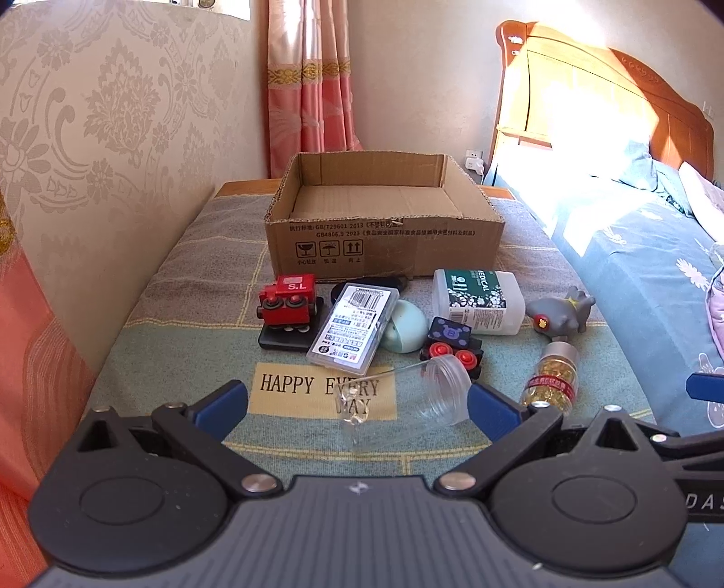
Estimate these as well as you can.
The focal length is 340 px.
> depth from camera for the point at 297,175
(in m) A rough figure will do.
About 0.50 meters from the camera.
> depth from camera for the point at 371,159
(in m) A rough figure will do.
About 0.51 meters from the camera.
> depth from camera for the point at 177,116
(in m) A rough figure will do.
About 0.40 meters from the camera.
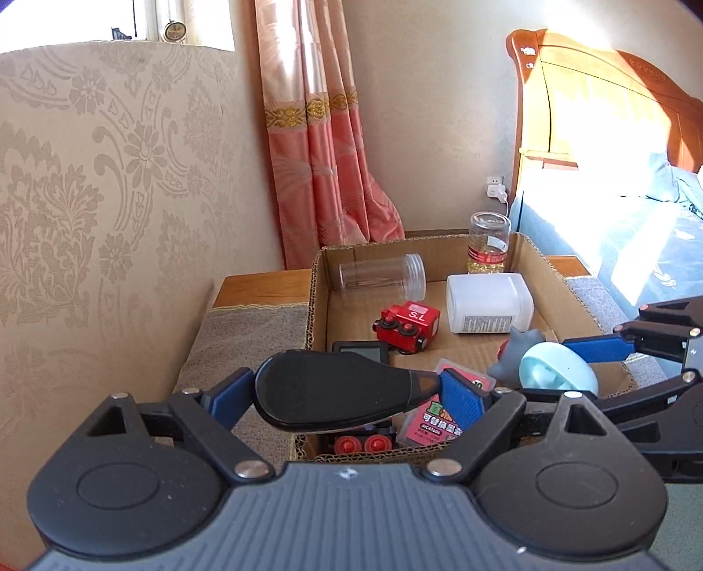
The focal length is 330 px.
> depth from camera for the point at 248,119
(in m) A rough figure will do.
About 0.63 meters from the camera.
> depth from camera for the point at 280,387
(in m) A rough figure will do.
About 0.14 meters from the camera.
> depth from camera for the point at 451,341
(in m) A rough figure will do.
About 0.31 meters from the camera.
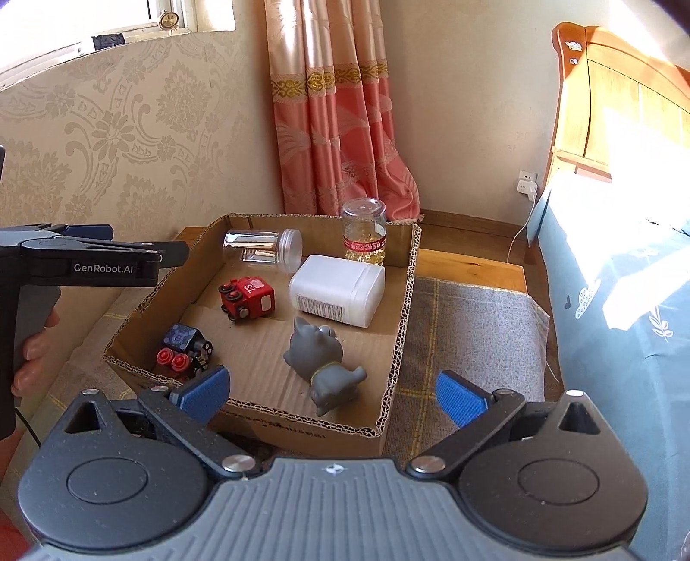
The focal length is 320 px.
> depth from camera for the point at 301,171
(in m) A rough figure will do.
About 0.84 meters from the camera.
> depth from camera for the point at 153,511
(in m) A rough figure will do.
About 0.04 meters from the camera.
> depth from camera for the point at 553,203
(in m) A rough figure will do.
About 0.93 meters from the camera.
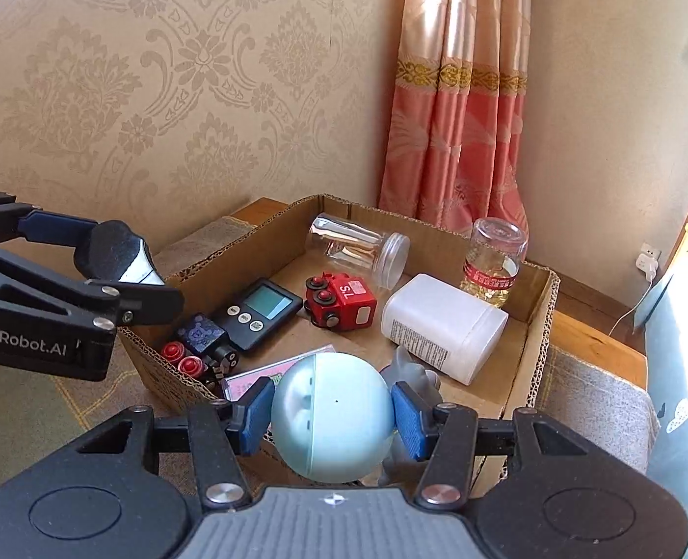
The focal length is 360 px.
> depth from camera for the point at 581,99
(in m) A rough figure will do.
About 0.91 meters from the camera.
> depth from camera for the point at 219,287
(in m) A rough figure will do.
About 0.29 meters from the camera.
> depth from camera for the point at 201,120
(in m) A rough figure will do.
About 0.40 meters from the camera.
